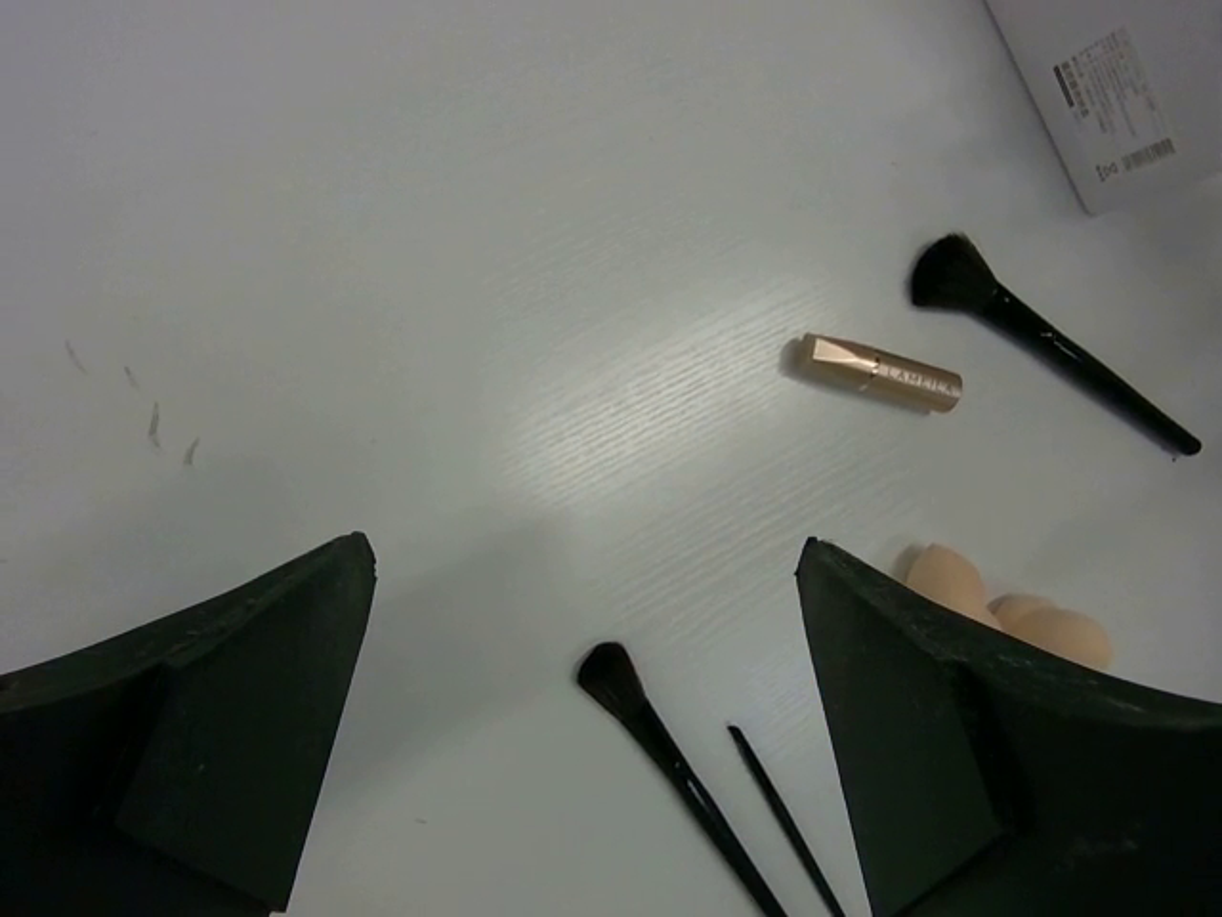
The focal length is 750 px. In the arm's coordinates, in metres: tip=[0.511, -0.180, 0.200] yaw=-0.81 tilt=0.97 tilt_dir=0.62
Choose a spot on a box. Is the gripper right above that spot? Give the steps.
Box: pixel (1121, 75)
Going straight down, the gripper lands at: (519, 538)
Error right in the picture: about 0.273 m
Error up in the picture: about 0.210 m
Picture right, in the arm's axes = (cos(yaw), sin(yaw)) = (cos(-0.81), sin(-0.81)) = (0.689, -0.724)
Picture up, in the arm's axes = (-sin(yaw), cos(yaw)) = (0.724, 0.689)
Move = error right * picture right + error up * picture up = 0.273 * (0.689, -0.724) + 0.210 * (0.724, 0.689) = (0.340, -0.053) m
Target = tip + move = (0.511, -0.180) + (0.340, -0.053) = (0.851, -0.233) m
Distance to move = sqrt(0.340^2 + (-0.053)^2) = 0.344 m
Lined up (within 0.02 m)? 0.344 >= 0.02, so no
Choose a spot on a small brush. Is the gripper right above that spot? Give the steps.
Small brush: pixel (753, 763)
Going straight down, the gripper lands at: (519, 538)
Error right in the picture: about 0.108 m
Error up in the picture: about -0.106 m
Picture right, in the arm's axes = (cos(yaw), sin(yaw)) = (cos(-0.81), sin(-0.81)) = (0.689, -0.724)
Picture up, in the arm's axes = (-sin(yaw), cos(yaw)) = (0.724, 0.689)
Move = error right * picture right + error up * picture up = 0.108 * (0.689, -0.724) + (-0.106) * (0.724, 0.689) = (-0.002, -0.151) m
Target = tip + move = (0.511, -0.180) + (-0.002, -0.151) = (0.509, -0.331) m
Distance to move = sqrt((-0.002)^2 + (-0.151)^2) = 0.151 m
Lined up (within 0.02 m)? 0.151 >= 0.02, so no
